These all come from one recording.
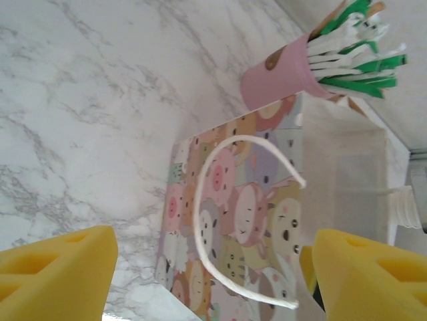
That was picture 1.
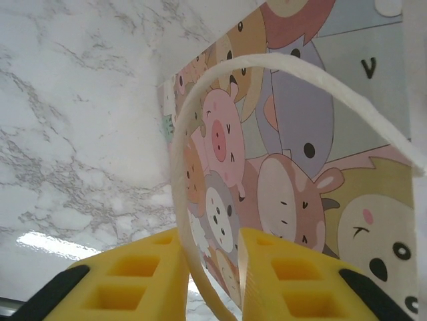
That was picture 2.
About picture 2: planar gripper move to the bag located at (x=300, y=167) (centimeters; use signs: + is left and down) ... [-3.5, -1.7]
